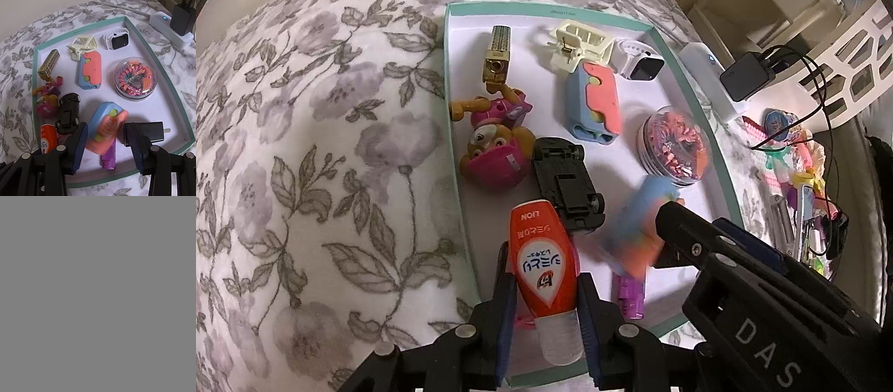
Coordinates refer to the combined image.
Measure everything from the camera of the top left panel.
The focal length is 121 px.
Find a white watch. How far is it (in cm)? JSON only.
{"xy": [117, 39], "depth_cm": 21.4}
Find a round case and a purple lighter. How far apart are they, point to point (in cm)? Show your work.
Round case: pixel (134, 77), depth ≈ 18.0 cm
Purple lighter: pixel (109, 159), depth ≈ 15.4 cm
Gap in the image plane ≈ 12.4 cm
Depth gap = 18.0 - 15.4 = 2.6 cm
Distance = √(gap in the image plane² + depth gap²) = √(12.4² + 2.6²) = 12.7 cm
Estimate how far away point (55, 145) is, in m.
0.133
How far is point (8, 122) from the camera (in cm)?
20.9
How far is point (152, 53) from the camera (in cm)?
19.5
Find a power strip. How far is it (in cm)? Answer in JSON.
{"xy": [171, 27], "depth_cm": 21.2}
